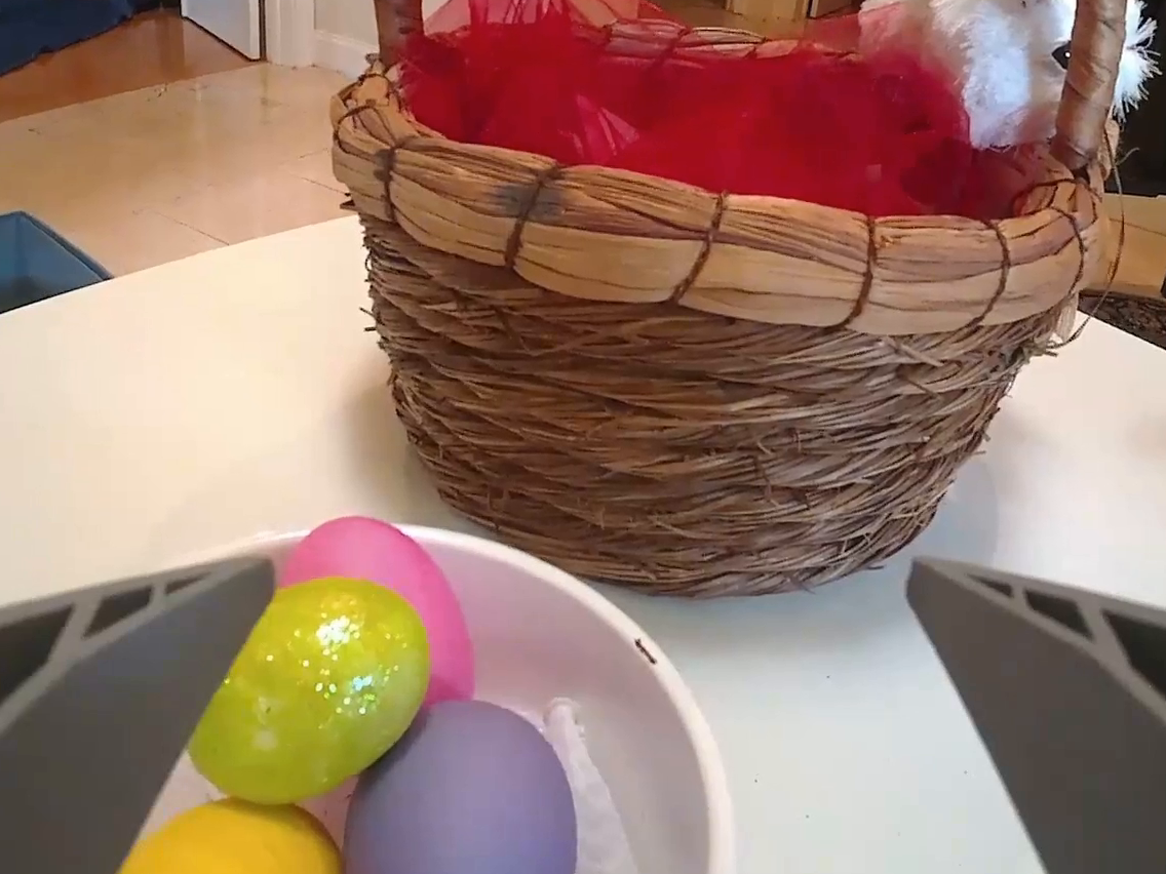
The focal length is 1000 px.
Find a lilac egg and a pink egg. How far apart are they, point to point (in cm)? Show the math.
Lilac egg: pixel (458, 839), depth ~ 15.7 cm
Pink egg: pixel (348, 549), depth ~ 20.4 cm
Gap across the image ~ 4.6 cm
Depth gap = 20.4 - 15.7 = 4.7 cm
Distance = sqrt(gap across the image**2 + depth gap**2) = sqrt(4.6**2 + 4.7**2) = 6.6 cm
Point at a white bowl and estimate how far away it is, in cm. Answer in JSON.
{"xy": [549, 641], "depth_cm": 22.0}
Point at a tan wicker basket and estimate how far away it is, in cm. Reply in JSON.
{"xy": [676, 387], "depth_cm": 24.6}
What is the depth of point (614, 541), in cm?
27.9
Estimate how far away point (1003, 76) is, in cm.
30.4
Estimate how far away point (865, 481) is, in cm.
26.8
